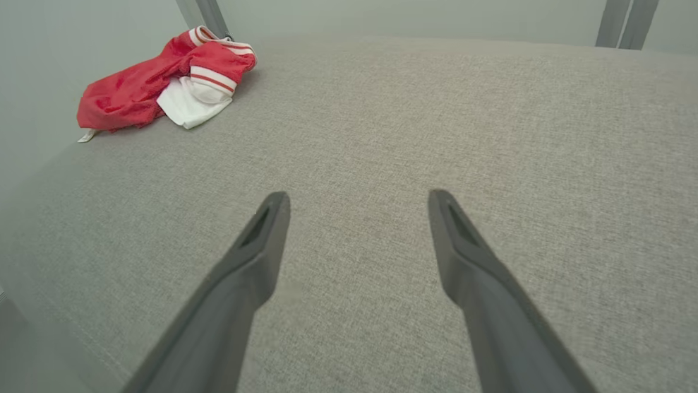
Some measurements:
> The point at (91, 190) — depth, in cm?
~34.8 centimetres
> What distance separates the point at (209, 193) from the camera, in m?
~0.299 metres
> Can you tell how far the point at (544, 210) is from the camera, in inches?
~8.5 inches
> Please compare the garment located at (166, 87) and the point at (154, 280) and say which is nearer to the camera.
the point at (154, 280)
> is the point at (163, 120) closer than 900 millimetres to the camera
yes
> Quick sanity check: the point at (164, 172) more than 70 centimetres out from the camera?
no
